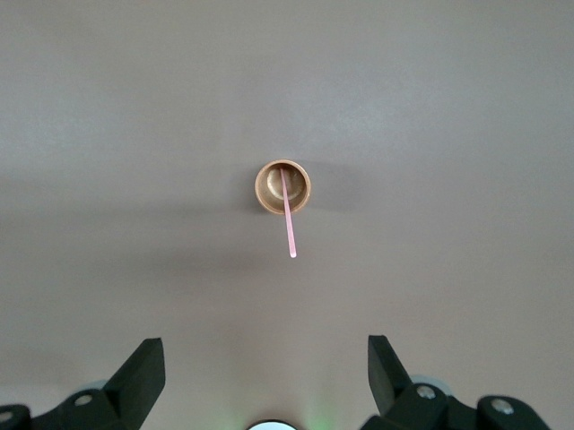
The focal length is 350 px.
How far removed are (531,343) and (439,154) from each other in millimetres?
422

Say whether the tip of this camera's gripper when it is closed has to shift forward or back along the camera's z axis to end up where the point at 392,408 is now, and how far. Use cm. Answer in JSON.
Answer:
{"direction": "back", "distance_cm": 6.2}

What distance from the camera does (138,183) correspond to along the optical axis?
0.632 metres

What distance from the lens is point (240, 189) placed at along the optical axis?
2.070ft

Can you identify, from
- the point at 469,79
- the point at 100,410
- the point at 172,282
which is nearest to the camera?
the point at 100,410

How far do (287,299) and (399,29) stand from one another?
20.39 inches

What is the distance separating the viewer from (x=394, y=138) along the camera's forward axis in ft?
1.994

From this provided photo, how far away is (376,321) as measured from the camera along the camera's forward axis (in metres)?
0.673

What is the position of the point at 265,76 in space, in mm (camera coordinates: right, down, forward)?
(-40, -240, 594)

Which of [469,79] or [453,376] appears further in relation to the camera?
[453,376]

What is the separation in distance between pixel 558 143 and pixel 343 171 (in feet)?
1.242

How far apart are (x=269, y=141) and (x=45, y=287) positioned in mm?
523

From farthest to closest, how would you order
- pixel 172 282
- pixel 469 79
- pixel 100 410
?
pixel 172 282 > pixel 469 79 > pixel 100 410

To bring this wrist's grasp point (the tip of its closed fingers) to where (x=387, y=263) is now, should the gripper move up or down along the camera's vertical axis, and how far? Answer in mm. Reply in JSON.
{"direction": "down", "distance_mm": 29}

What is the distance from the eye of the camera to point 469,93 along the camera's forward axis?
0.591 metres

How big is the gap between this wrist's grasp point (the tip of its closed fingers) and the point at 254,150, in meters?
0.490

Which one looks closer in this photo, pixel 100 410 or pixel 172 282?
pixel 100 410

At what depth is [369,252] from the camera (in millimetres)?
647

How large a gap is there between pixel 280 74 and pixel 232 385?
23.97 inches

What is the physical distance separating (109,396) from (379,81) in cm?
59.8

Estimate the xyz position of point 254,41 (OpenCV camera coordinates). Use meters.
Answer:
(-0.059, -0.296, 0.583)

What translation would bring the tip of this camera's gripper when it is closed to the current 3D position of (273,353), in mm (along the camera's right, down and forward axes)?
(-19, 214, 527)

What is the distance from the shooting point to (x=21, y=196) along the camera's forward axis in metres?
0.641

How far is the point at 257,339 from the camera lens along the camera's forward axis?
68.6 cm

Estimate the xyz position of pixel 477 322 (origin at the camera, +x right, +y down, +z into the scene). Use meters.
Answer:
(0.367, 0.208, 0.670)

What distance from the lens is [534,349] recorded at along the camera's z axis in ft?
2.224
